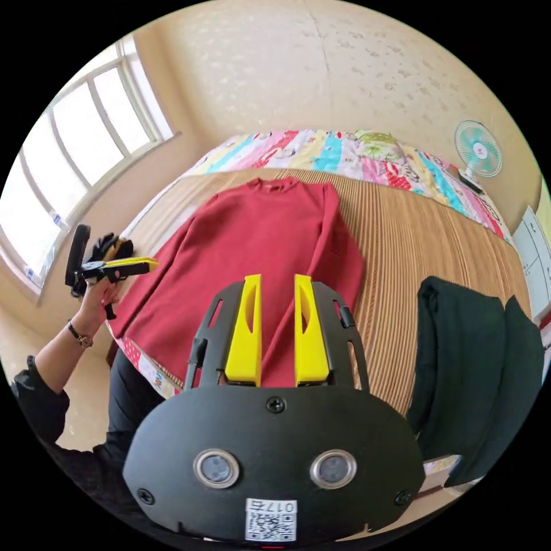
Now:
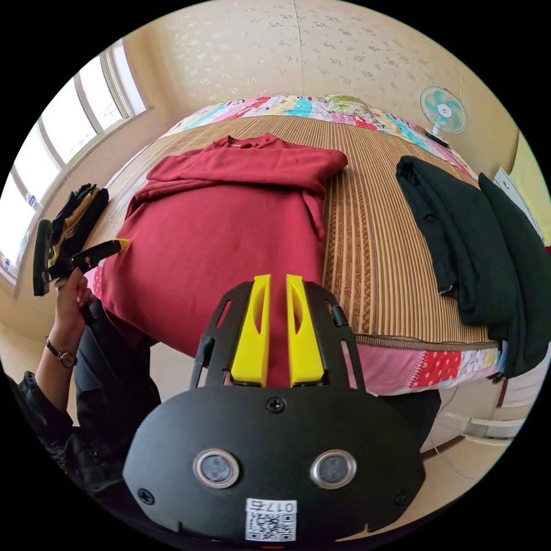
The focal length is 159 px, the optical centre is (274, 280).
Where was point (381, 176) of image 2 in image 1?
[397, 288]
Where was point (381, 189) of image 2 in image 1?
[390, 312]
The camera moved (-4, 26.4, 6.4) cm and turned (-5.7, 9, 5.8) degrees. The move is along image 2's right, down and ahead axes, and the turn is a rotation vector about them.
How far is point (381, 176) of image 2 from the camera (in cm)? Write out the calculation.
Same point in image 1: (397, 288)
Lens distortion: too large to triangulate
Estimated depth ≈ 35.5 cm
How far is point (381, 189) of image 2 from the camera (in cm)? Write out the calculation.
Same point in image 1: (390, 312)
Lens distortion: too large to triangulate
Estimated depth ≈ 33.2 cm
